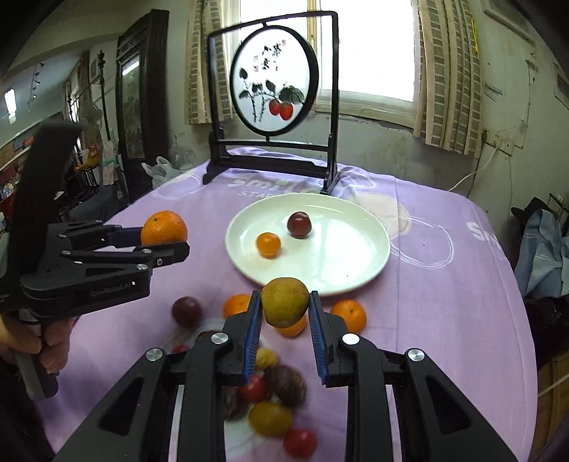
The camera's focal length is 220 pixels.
1. Suppose the orange @ 164,228 was accidentally set down in the framed round painting @ 274,87's spot. To return it, should it go right or left in this view?
left
2. If the image were mistakenly rotated 180 degrees, which side of centre would the orange @ 164,228 land on, left or right?
right
3. If someone denied that the yellow-green fruit @ 285,302 is nearer the camera than the framed round painting @ 274,87, would they be wrong or right?
wrong
4. In standard image coordinates, where y grows downward, which of the framed round painting @ 274,87 or the orange @ 164,228 has the larger y value?
the orange
5. If a flash went off at the camera, which object would its light reach first, the framed round painting @ 274,87 or the orange @ 164,228?
the orange
